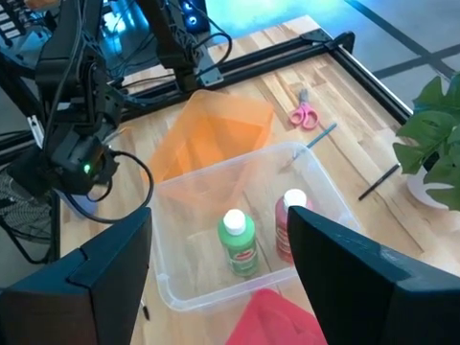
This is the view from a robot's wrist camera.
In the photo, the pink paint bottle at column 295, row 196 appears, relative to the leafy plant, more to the left.
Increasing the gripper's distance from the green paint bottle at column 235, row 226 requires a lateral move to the left.
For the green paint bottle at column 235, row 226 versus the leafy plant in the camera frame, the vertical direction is down.
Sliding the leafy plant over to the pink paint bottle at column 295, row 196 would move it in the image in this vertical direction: down.
